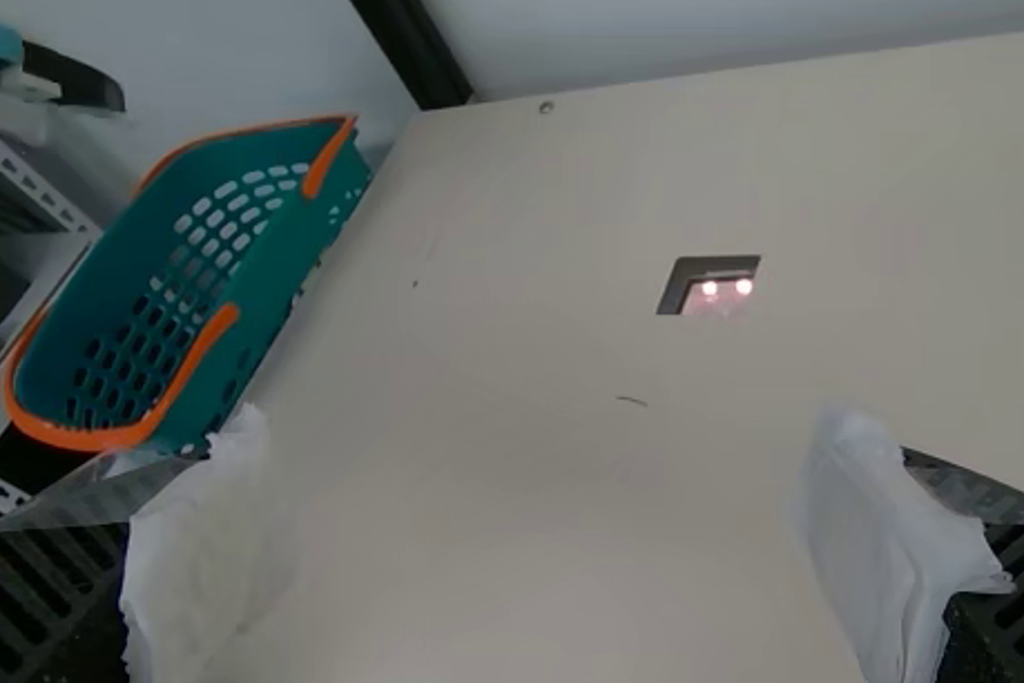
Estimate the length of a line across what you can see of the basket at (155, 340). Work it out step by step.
Physical size ≈ 39.5 cm
Edges: (67, 447), (332, 116)
Size in pixels = √((332 - 67)² + (447 - 116)²) = 424 px
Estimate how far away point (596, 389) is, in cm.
58.0
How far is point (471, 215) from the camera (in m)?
0.736
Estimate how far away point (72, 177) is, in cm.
130.5
